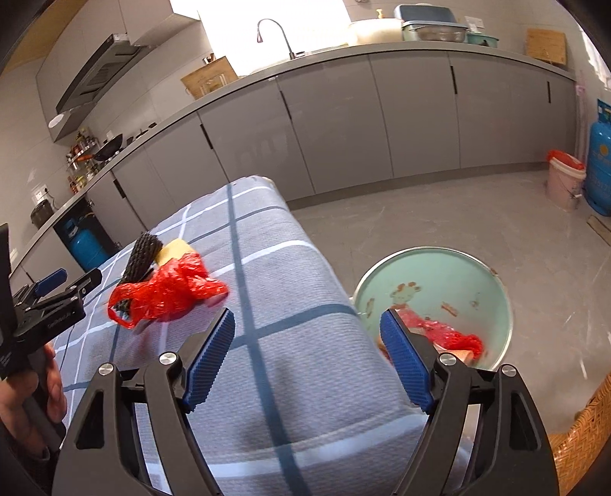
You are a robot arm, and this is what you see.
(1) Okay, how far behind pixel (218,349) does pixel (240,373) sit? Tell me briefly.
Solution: Around 6.4 centimeters deeper.
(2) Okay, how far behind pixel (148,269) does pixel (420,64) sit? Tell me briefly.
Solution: Around 45.4 centimeters deeper.
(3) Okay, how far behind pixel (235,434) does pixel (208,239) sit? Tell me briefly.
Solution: Around 21.5 centimeters deeper.
